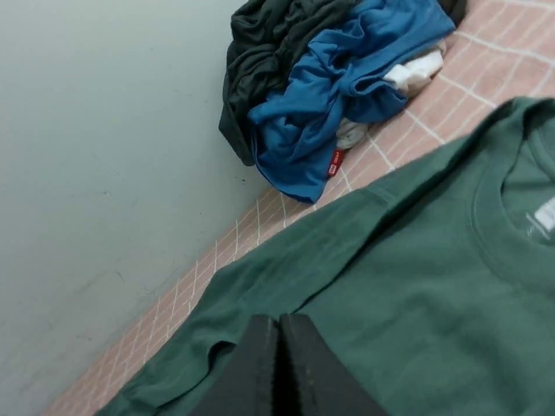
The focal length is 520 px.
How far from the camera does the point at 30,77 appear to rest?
26.89 inches

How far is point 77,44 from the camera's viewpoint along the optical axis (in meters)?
0.677

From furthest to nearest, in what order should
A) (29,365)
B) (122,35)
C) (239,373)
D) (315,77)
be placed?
(29,365)
(122,35)
(315,77)
(239,373)

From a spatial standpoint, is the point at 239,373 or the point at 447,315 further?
the point at 447,315

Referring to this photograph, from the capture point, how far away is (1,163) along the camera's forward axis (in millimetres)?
730

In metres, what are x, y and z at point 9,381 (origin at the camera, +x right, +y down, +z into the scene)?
(-0.473, 0.306, 0.911)

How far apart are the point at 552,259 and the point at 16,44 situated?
646 mm

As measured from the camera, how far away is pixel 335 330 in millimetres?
445

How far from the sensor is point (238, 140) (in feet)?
2.143

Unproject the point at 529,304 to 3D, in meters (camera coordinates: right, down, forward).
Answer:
(0.141, 0.054, 0.298)

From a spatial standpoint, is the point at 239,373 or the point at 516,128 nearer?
the point at 239,373

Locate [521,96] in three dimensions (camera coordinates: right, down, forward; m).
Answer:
(0.182, -0.083, 0.401)

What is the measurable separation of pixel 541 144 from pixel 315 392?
0.340 meters

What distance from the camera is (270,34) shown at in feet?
2.075

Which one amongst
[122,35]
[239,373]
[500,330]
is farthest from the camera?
[122,35]

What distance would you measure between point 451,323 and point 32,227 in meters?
0.658

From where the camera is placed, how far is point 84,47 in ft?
2.233

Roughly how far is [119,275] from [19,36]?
381 millimetres

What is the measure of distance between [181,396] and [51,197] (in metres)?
0.398

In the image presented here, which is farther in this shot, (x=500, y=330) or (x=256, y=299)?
(x=256, y=299)

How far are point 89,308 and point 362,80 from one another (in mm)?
590

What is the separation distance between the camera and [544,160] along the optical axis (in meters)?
0.355

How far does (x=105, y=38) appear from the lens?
26.78 inches
